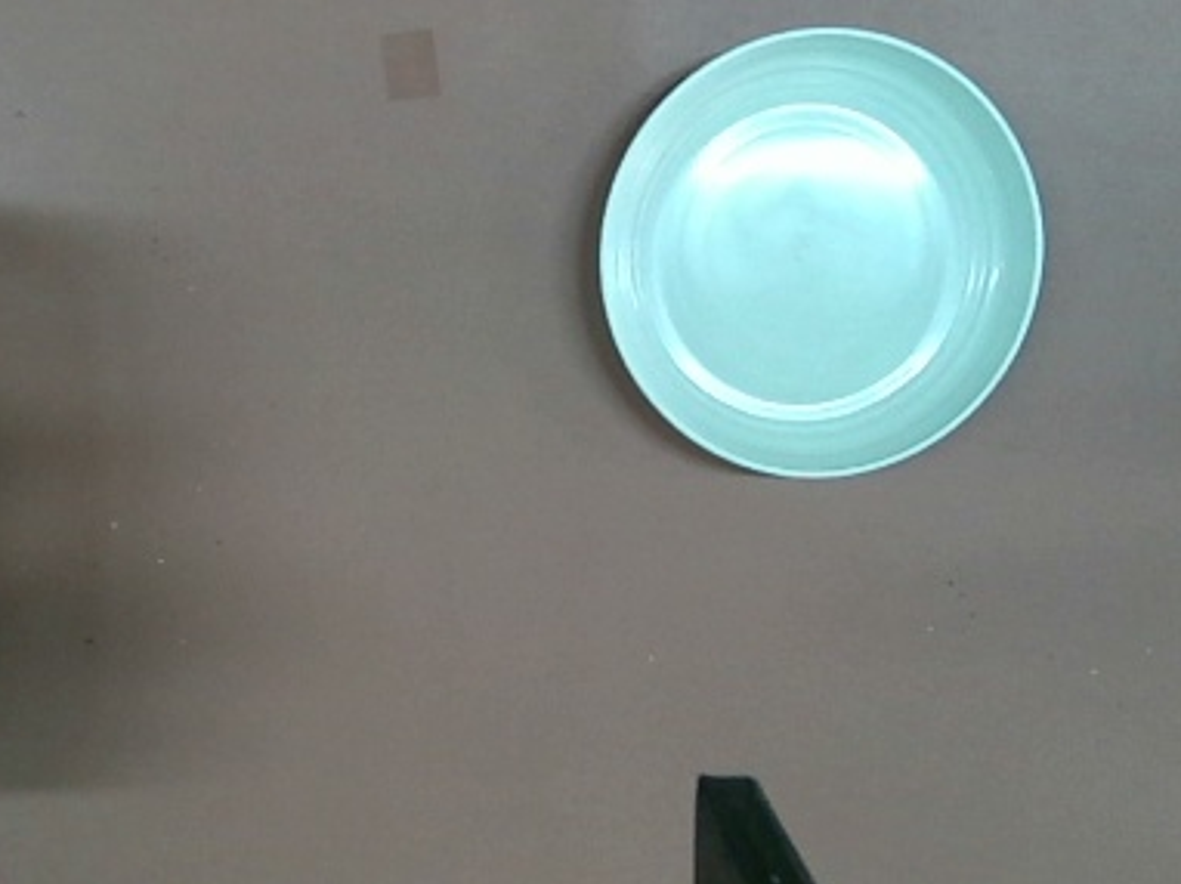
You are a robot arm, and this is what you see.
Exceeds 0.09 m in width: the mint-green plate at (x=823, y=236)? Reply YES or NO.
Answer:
YES
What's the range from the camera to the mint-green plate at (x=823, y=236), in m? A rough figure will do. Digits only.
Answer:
0.54
